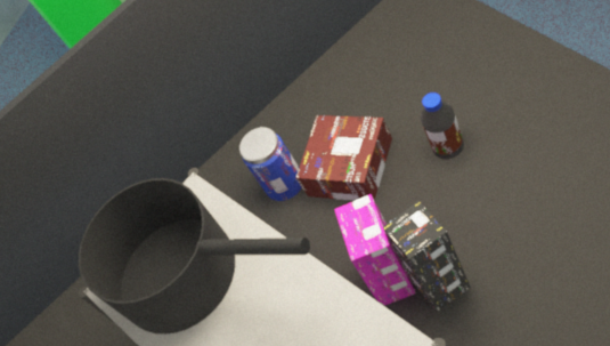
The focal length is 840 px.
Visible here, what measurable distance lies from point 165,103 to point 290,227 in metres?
0.43

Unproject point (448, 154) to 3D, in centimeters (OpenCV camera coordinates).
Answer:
(25.2, -3.2, 149.3)

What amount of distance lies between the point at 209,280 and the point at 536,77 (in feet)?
2.41

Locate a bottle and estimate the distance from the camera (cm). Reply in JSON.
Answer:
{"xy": [441, 127], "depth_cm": 143.0}

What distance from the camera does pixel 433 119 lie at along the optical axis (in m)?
1.43

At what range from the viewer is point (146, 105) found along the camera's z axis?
1.74 m

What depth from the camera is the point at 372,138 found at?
1.50m

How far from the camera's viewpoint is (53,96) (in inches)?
62.47

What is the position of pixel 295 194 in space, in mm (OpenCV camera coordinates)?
(-17, 40, 1569)

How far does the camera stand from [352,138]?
1.52m

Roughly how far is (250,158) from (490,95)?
45.3cm

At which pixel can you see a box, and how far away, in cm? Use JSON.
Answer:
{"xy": [428, 255], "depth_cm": 122.6}

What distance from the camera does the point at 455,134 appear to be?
1461 mm

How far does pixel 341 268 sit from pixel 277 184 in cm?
19.8

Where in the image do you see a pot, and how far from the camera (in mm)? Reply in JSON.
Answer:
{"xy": [157, 251], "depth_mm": 1298}

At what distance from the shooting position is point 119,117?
1709 millimetres

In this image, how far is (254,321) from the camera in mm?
1175
